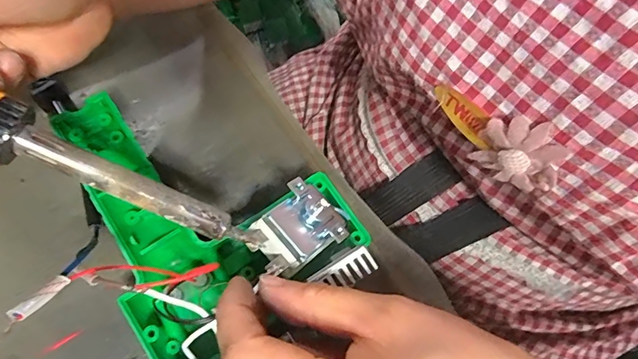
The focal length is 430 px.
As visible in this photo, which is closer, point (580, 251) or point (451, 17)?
point (451, 17)

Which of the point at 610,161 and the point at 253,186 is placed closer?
the point at 610,161

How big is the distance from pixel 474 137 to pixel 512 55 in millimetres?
39

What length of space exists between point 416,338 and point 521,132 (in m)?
0.095

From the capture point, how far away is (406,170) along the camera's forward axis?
293mm

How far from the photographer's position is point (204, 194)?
24.3cm

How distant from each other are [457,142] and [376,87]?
0.089 m

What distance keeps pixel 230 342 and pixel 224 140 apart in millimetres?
145

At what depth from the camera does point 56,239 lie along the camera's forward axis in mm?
225

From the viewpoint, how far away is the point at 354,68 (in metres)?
0.379

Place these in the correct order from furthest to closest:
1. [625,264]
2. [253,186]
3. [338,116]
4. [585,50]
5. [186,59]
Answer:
[338,116] → [186,59] → [253,186] → [625,264] → [585,50]

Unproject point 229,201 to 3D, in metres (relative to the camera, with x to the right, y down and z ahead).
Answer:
(-0.051, 0.013, 0.242)

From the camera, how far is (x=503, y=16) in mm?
183

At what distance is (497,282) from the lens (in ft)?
0.962

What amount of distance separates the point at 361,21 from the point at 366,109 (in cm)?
7.3

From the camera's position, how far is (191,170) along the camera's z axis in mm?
248

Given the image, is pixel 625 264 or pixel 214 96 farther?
pixel 214 96

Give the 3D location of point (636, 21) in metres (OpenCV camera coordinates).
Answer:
(0.103, -0.052, 0.151)

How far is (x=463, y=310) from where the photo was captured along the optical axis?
311 mm

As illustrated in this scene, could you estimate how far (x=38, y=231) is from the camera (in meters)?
0.226

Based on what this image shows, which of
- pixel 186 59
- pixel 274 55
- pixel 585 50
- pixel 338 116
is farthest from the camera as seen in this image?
pixel 274 55

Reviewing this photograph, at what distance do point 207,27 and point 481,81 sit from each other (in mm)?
183

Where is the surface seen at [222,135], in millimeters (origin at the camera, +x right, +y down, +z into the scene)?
(-59, -27, 259)
